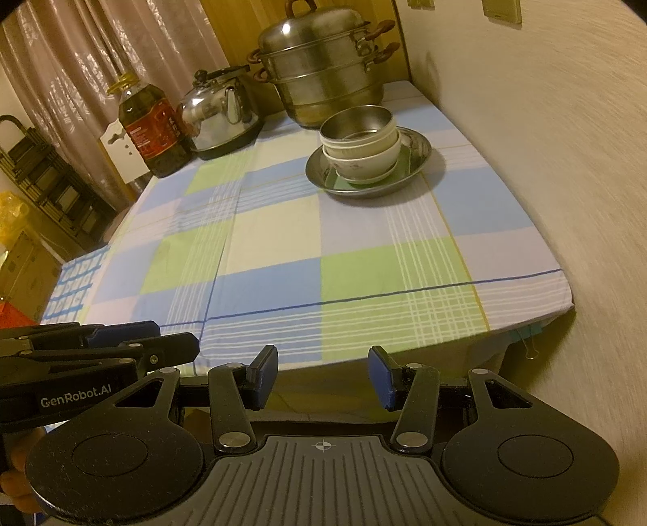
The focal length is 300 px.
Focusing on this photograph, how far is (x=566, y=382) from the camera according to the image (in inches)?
11.15

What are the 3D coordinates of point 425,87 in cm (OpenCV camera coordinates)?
(27.3, -51.3, 65.0)

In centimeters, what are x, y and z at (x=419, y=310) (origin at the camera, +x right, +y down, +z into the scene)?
(10.3, 3.1, 31.0)

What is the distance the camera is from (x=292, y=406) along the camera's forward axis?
26.55 inches

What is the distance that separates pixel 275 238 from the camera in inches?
17.82

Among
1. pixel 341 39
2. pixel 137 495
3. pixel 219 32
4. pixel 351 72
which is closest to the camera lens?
pixel 137 495

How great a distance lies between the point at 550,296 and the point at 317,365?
27.0 centimetres

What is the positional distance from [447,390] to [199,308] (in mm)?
399

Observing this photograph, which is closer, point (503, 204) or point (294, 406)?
point (503, 204)

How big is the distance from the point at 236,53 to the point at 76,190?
2.089 metres

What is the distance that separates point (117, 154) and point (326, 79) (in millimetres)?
1528

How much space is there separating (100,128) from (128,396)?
224.4 centimetres

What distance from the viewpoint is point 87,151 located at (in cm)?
158.1

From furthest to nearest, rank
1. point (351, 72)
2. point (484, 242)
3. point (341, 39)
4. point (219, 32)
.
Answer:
point (219, 32), point (351, 72), point (341, 39), point (484, 242)

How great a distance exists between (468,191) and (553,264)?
0.556 feet

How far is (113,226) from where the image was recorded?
1.948m

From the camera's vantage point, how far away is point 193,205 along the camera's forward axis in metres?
0.617

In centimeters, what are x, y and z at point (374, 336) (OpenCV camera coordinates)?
(5.4, 5.7, 30.8)

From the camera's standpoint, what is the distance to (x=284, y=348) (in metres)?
0.332

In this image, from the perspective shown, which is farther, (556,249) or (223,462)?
(556,249)

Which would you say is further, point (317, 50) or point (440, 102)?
point (440, 102)

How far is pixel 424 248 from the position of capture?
1.172 ft

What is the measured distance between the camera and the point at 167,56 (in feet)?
4.017
